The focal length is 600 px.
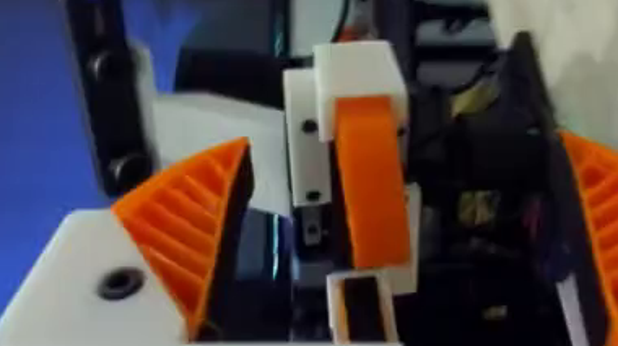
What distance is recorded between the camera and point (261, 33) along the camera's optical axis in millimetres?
2479

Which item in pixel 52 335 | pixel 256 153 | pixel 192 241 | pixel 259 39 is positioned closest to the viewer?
pixel 52 335

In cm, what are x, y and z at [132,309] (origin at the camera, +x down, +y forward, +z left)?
(2.5, 11.7, 3.2)

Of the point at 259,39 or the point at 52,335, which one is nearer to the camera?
the point at 52,335

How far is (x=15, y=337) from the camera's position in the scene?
11.5 centimetres

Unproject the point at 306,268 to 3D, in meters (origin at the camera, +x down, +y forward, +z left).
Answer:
(0.054, 0.345, 0.000)

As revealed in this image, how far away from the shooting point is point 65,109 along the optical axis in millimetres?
2631

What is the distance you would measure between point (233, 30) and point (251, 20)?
0.281ft

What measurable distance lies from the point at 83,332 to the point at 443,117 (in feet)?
0.911

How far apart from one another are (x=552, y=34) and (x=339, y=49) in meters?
0.251

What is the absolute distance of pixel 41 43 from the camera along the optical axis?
2704mm

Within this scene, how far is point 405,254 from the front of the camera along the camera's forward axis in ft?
0.672

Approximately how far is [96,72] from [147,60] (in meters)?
0.026

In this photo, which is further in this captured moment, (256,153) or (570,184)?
(256,153)

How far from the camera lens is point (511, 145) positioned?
41.9 cm

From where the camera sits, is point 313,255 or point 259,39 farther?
point 259,39

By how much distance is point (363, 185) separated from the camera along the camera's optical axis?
205 millimetres

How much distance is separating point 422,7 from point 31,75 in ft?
6.954

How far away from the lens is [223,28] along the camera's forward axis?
2.490m

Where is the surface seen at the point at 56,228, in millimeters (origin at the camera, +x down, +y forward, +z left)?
(207, 2500, 970)

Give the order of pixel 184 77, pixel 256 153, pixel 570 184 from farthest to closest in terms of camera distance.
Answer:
pixel 184 77 > pixel 256 153 > pixel 570 184

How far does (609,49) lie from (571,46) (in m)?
0.053

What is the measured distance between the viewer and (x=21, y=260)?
246.2 centimetres
